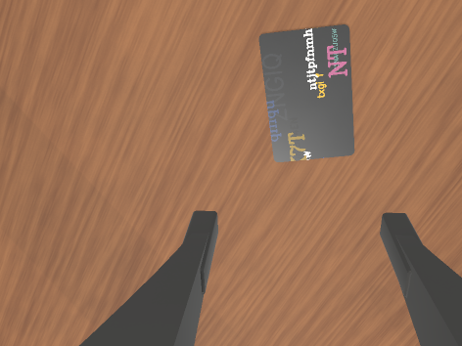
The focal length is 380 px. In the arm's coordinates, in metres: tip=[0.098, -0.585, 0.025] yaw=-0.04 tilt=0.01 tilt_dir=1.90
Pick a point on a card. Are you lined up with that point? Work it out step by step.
Card: at (308, 92)
Going straight down, the gripper lands at: (289, 122)
Offset right in the picture ≈ 0.011 m
Offset up in the picture ≈ 0.020 m
Picture right, in the arm's axes = (cos(yaw), sin(yaw)) = (cos(-0.04), sin(-0.04)) = (0.999, -0.040)
Picture up, in the arm's axes = (-sin(yaw), cos(yaw)) = (0.040, 0.999)
Move = offset right * picture right + offset up * picture up = 0.011 * (0.999, -0.040) + 0.020 * (0.040, 0.999) = (0.012, 0.020) m
New position = tip + move = (0.098, -0.585) + (0.012, 0.020) = (0.110, -0.565) m
Distance to move = sqrt(0.012^2 + 0.020^2) = 0.023 m
Lined up (within 0.02 m)? 0.023 >= 0.02, so no
